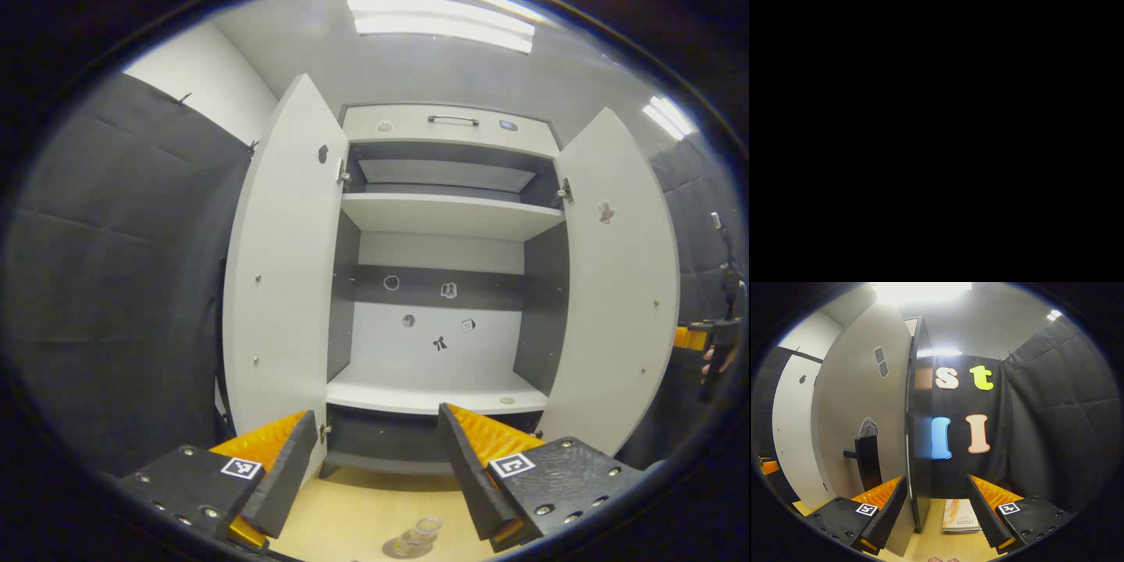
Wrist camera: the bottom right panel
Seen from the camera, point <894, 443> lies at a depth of 23.2 cm.
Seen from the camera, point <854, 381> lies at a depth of 11.6 cm.
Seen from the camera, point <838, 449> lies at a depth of 9.2 cm.
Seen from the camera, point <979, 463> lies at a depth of 83.0 cm.
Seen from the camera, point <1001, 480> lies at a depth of 76.6 cm.
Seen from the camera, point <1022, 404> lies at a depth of 73.3 cm.
